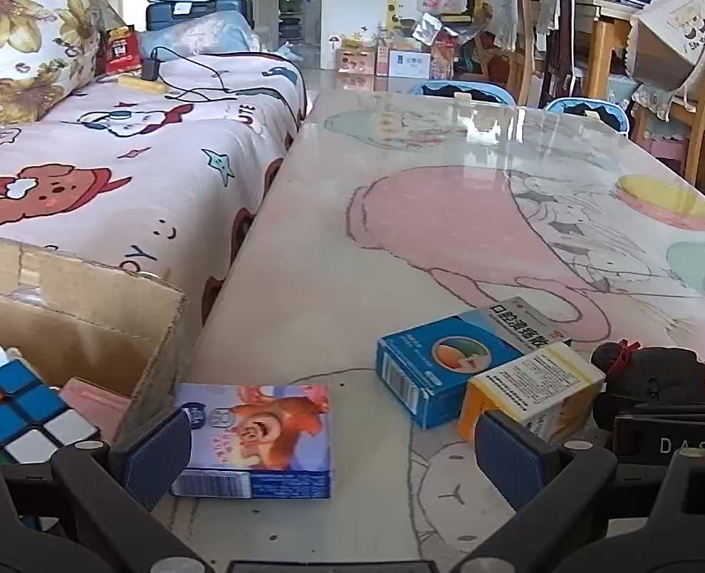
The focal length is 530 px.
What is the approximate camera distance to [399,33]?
362.6cm

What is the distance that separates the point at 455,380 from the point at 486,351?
0.033 metres

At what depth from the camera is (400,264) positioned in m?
0.401

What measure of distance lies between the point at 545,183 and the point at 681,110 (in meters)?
1.591

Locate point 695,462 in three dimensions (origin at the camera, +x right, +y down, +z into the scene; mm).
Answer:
(65, 33, 81)

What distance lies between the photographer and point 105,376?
25.8 centimetres

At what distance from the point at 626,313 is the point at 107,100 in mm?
1187

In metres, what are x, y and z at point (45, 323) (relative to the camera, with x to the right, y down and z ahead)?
(-0.163, 0.020, 0.249)

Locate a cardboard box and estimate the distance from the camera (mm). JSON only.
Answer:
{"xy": [10, 293], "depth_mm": 244}

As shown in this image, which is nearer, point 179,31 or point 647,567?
point 647,567

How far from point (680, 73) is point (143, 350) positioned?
209.4cm

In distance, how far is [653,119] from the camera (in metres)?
1.867

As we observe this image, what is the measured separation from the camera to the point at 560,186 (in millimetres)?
578

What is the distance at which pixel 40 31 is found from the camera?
0.930m

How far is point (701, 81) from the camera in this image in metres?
1.539

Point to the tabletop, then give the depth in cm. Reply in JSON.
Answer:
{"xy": [437, 208], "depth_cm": 49.4}

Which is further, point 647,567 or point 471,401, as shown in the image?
point 471,401

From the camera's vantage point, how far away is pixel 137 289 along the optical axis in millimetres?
240

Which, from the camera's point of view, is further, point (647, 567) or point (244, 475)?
point (244, 475)
